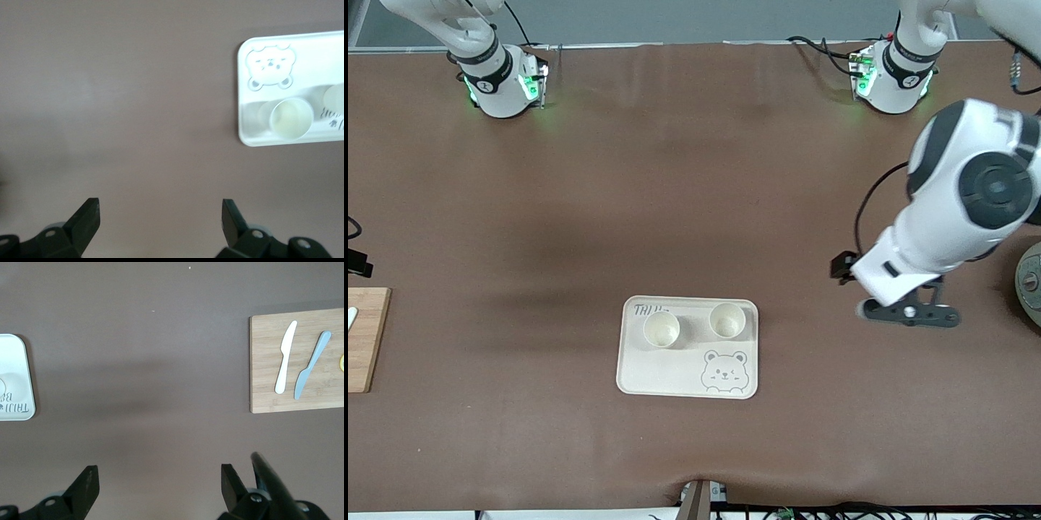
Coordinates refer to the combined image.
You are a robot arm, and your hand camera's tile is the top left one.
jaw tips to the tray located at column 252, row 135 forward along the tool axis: 0.291 m
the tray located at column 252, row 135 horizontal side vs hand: Right
